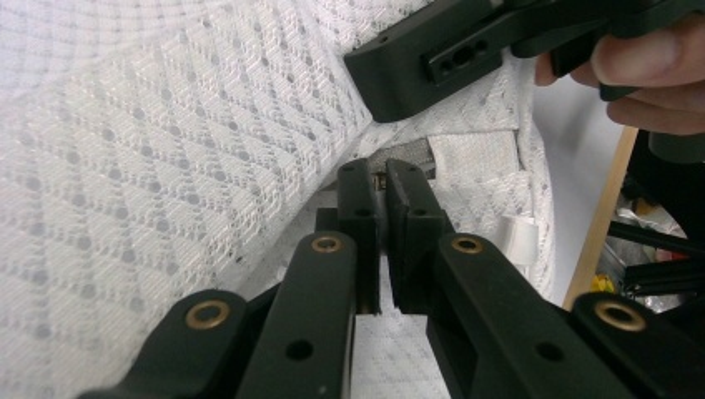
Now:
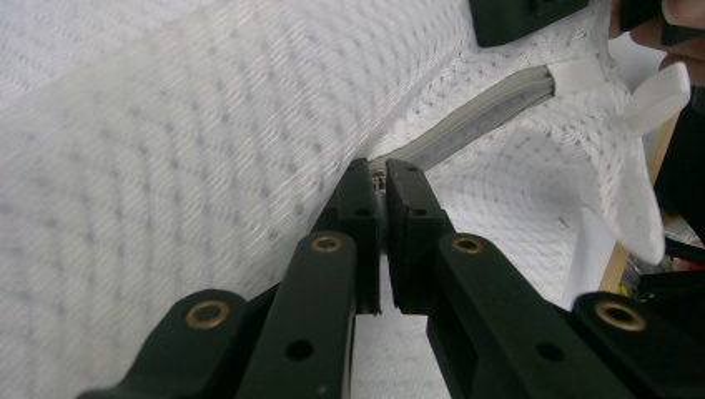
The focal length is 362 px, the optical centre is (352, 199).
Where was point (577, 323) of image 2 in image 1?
on the gripper
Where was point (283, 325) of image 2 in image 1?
on the gripper
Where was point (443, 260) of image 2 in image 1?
on the gripper
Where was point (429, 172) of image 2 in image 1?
hidden
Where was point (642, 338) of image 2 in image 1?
on the gripper
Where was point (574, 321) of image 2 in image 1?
on the gripper
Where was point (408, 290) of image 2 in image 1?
on the gripper
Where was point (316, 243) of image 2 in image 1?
on the gripper
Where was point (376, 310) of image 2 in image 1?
on the gripper
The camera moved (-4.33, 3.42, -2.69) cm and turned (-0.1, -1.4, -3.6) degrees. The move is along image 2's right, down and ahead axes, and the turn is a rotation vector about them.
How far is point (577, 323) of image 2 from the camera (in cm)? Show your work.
Match in image 1: it moves with the camera, so can't triangulate
Depth ~ 6.0 cm
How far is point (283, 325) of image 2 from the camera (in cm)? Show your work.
Match in image 1: it moves with the camera, so can't triangulate
Depth ~ 5.6 cm
